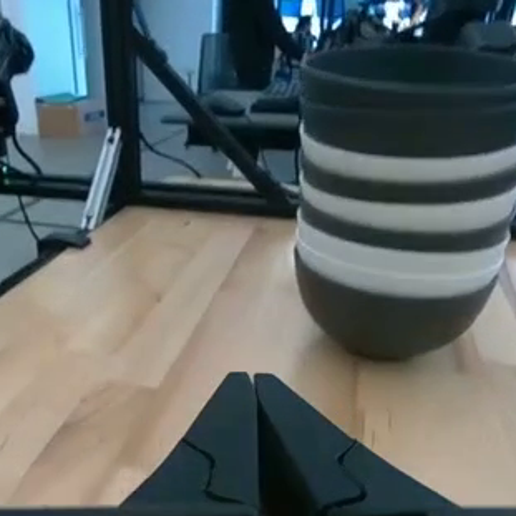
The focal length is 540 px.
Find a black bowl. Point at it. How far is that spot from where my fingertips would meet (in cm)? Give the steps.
Where the fingertips would meet: at (261, 394), depth ~ 10.9 cm
Black bowl: at (387, 329), depth ~ 36.9 cm
Ahead = object depth - fingertip depth = 36.9 - 10.9 = 26.0 cm
Right of the fingertips ~ 11.2 cm
Down from the fingertips ~ 0.0 cm
Total distance = sqrt(ahead**2 + right**2 + down**2) = sqrt(26.0**2 + 11.2**2 + 0.0**2) = 28.3 cm
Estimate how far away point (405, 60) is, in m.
0.386
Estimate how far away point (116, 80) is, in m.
0.707
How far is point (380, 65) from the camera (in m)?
0.389
